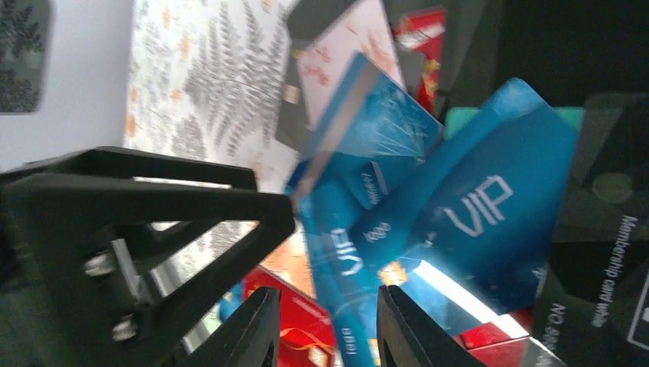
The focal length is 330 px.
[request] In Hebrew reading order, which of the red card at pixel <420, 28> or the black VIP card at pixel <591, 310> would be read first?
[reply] The black VIP card
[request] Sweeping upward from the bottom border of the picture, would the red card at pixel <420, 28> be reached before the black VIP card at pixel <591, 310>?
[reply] No
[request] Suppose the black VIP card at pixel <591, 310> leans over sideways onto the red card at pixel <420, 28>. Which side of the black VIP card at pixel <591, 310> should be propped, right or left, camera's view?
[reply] Left
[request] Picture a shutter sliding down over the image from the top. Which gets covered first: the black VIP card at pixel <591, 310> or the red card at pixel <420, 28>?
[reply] The red card
